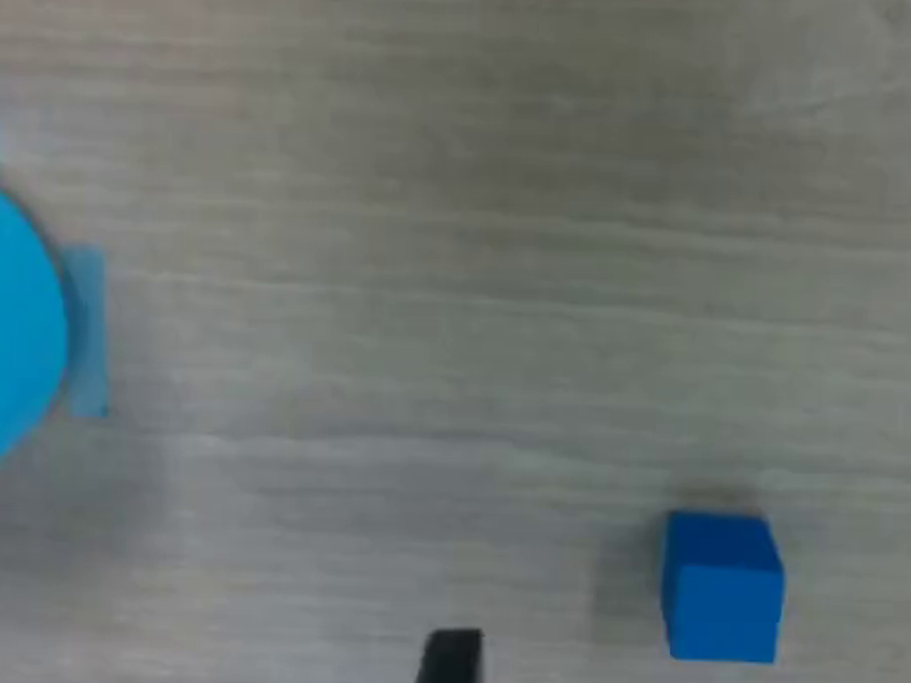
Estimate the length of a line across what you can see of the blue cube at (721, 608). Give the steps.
Actual size ≈ 3.5 cm
Opposite edges: (719, 661), (726, 515)
Size in the image = √((726 - 719)² + (661 - 515)²) = 146 px
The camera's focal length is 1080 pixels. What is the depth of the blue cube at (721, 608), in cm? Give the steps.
Distance = focal length · actual size / size in the image = 1080 · 3.5 / 146 = 25.9 cm
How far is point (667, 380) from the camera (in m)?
0.269
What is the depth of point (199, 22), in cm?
24.4
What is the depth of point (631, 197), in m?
0.256
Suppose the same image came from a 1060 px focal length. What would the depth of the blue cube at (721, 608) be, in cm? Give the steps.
Distance = focal length · actual size / size in the image = 1060 · 3.5 / 146 = 25.4 cm
